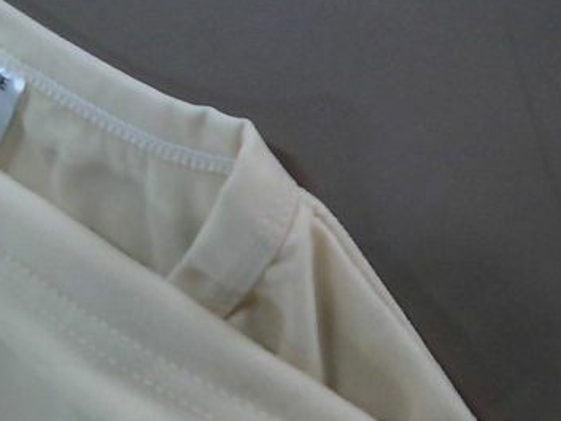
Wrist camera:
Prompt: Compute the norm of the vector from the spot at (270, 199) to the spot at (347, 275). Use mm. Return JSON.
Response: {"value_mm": 26}

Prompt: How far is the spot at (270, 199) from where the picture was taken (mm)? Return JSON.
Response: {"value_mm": 179}

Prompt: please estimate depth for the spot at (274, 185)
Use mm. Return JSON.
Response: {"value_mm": 180}

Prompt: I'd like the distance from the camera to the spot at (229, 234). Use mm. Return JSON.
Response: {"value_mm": 182}

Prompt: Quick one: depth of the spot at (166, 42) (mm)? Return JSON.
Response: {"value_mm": 198}

